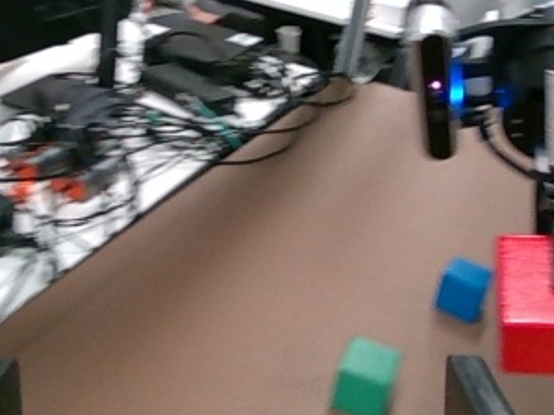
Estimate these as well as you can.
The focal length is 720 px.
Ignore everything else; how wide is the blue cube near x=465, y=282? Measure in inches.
2.0

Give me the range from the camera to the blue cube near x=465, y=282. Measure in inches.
31.4

